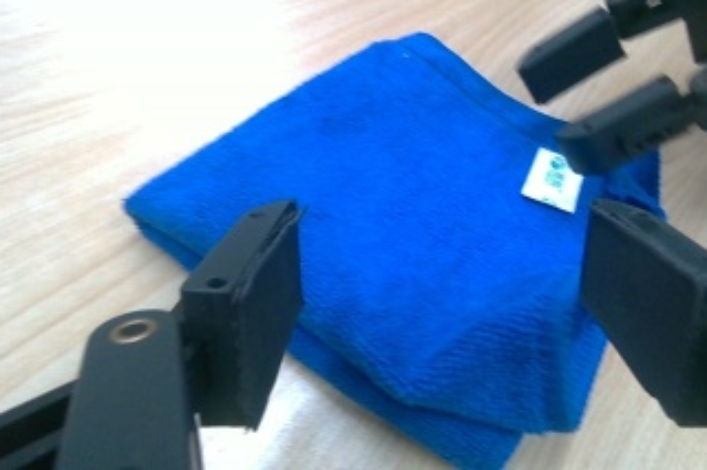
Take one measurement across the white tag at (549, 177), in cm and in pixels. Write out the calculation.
Physical size: about 2.0 cm
Opposite edges: (531, 171), (578, 189)
Size in the image = sqrt((578 - 531)^2 + (189 - 171)^2) = 50 px
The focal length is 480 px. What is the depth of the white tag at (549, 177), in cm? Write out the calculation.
Distance = focal length * physical size / size in the image = 480 * 2.0 / 50 = 19.2 cm
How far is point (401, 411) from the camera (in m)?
0.132
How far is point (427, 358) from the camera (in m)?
0.130
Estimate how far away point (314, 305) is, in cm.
14.0
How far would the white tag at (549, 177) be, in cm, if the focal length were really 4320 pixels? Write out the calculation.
Distance = focal length * physical size / size in the image = 4320 * 2.0 / 50 = 172.8 cm
